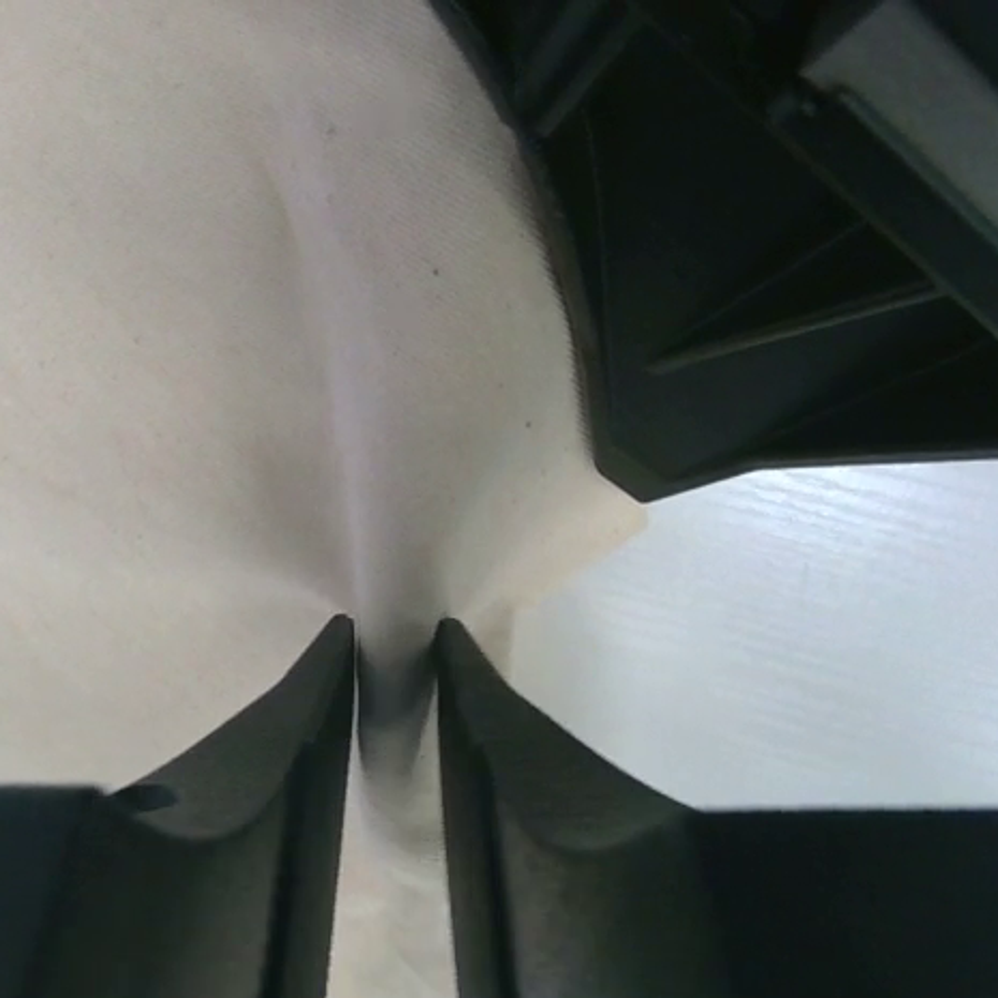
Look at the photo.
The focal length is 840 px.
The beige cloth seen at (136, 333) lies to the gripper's left.
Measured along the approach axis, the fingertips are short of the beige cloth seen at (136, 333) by 0.073 m.
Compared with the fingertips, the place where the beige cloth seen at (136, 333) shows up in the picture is higher.
